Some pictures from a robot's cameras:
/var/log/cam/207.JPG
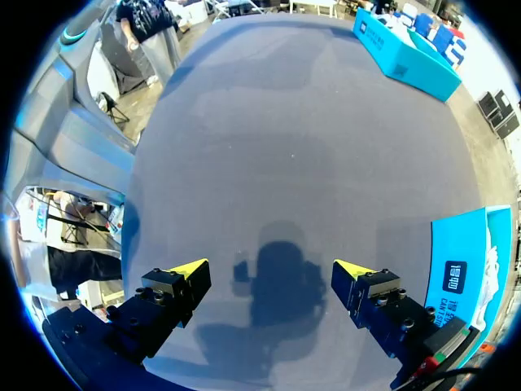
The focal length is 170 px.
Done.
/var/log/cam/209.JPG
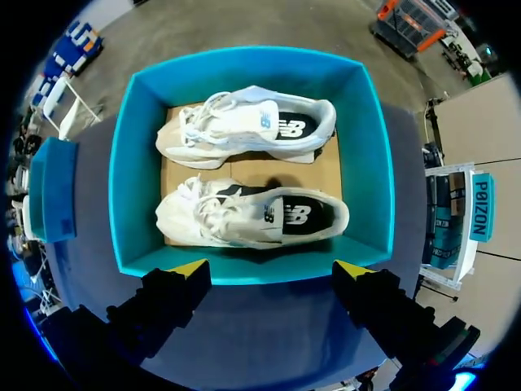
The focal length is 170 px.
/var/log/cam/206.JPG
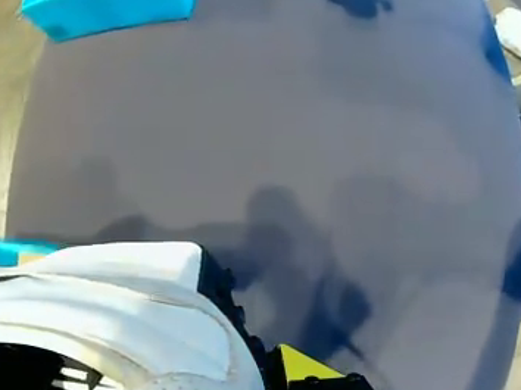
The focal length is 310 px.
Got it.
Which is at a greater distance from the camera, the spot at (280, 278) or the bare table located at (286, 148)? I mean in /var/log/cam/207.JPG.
The bare table located at (286, 148).

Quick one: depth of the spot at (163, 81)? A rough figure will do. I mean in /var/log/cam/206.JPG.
47 centimetres.

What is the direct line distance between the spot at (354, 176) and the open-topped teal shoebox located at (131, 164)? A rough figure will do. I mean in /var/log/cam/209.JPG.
36 centimetres.

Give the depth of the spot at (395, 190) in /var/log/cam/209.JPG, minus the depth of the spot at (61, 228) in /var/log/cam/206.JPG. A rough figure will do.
-10 centimetres.

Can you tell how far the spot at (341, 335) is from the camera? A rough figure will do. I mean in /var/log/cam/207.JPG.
20 centimetres.

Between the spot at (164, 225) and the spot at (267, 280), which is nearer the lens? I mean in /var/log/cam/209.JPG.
The spot at (267, 280).

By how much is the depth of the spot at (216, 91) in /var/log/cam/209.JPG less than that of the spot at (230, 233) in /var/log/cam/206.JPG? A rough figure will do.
17 centimetres.

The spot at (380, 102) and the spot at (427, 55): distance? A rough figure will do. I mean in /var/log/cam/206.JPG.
16 centimetres.

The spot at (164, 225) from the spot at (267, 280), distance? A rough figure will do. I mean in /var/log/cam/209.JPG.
18 centimetres.

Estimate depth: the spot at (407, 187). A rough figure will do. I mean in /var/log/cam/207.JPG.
24 centimetres.

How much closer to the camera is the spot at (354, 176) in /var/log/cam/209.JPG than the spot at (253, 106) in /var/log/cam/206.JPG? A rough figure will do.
19 centimetres.

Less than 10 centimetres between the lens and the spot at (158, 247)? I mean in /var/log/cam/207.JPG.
No.

